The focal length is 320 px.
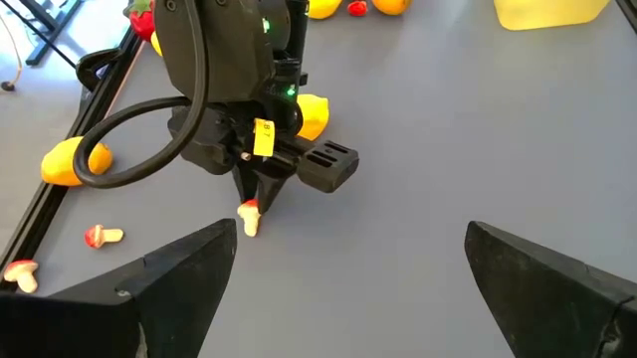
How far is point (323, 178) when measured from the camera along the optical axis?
0.246 meters

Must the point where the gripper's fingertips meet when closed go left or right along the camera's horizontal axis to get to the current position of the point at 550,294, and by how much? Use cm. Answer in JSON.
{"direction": "right", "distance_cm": 4.1}

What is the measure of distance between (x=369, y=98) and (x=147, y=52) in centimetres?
39.9

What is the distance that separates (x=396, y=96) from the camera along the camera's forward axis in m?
0.404

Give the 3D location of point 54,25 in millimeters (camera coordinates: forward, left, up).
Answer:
(2376, 1990, 1173)

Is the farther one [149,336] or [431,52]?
[431,52]

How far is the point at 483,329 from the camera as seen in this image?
0.266 m

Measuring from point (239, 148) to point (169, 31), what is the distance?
0.087 metres

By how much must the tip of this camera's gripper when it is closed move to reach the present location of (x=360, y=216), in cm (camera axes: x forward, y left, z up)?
(22.5, -3.1, -1.6)

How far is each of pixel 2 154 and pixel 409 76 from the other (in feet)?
7.916

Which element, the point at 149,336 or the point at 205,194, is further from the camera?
the point at 205,194

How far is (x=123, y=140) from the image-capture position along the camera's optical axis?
0.450 m

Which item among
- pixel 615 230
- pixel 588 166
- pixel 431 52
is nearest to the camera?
pixel 615 230

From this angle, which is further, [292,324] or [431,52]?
[431,52]

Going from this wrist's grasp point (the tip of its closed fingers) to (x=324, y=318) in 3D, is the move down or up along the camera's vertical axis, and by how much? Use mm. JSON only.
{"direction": "down", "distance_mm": 104}

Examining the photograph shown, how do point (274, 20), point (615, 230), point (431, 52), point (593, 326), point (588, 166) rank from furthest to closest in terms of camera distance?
point (431, 52)
point (588, 166)
point (615, 230)
point (274, 20)
point (593, 326)

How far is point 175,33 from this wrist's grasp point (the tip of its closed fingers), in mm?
156

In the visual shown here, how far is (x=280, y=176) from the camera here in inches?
11.09

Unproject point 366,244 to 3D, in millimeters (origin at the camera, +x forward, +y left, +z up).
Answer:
(319, -45, -61)

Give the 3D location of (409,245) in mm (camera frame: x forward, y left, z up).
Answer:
(311, -85, -60)

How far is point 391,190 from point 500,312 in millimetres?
257

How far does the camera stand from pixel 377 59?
0.442m

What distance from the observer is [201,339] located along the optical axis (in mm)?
88

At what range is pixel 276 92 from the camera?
0.245m

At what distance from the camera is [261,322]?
30.0 cm

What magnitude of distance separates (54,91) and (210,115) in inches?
99.32

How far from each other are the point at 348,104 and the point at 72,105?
2247mm
